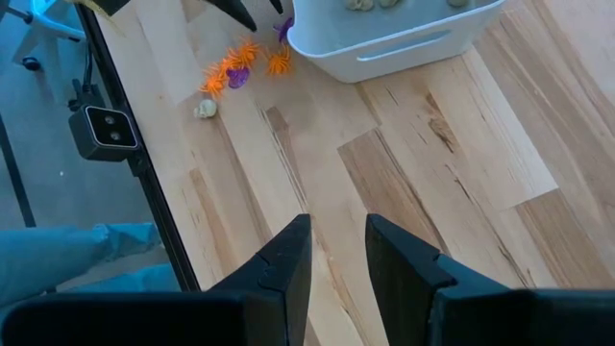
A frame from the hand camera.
end effector aim correction toward the orange spider at column 212, row 86	Left: 109 mm, up: 28 mm
vertical aim offset for the small purple trinket at column 237, row 75, gripper frame	Up: 39 mm
the orange spider at column 212, row 86 forward offset from the jaw tips along the gripper's pointing direction	217 mm
lateral correction for the small purple trinket at column 237, row 75	Left
